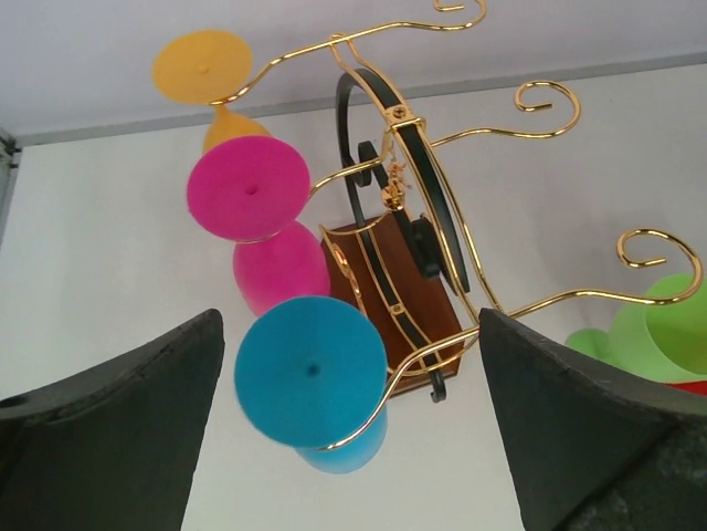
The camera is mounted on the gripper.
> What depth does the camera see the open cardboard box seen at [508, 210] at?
This photo doesn't show any open cardboard box.
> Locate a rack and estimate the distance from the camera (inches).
[400, 291], 20.1 in
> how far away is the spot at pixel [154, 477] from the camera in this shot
3.8 in
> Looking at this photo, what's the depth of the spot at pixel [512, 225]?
22.0 in
